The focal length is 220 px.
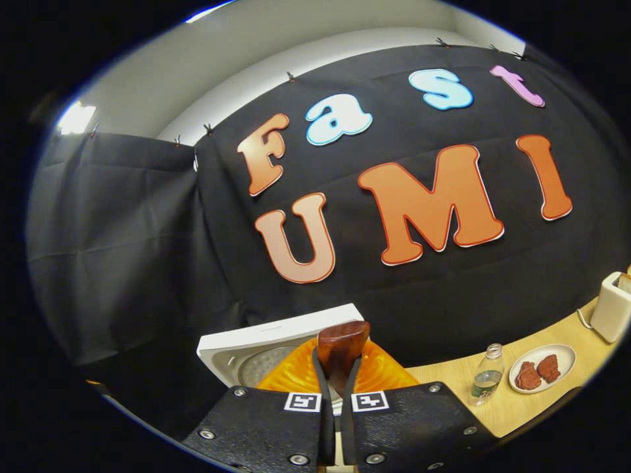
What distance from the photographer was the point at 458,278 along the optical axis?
1.558 ft

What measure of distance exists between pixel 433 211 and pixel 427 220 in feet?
0.11

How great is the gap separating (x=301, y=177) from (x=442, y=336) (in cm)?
74.7

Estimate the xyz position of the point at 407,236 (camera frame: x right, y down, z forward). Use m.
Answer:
(0.247, 0.000, 0.529)

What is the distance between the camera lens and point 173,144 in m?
0.86

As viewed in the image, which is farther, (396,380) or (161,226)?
(161,226)

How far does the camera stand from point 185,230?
805 millimetres

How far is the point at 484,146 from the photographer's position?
40.4cm

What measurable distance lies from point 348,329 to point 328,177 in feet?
1.95

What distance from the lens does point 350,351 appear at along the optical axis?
9.0 cm

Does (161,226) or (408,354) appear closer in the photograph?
(408,354)

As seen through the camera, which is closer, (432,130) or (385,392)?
(385,392)

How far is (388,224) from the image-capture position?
0.55m

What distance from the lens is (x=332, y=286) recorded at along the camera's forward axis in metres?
0.66

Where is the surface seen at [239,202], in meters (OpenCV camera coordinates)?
(-0.324, -0.163, 0.849)

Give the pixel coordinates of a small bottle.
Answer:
(486, 381)

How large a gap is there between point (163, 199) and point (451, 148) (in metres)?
1.10

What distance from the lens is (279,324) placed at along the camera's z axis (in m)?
0.24
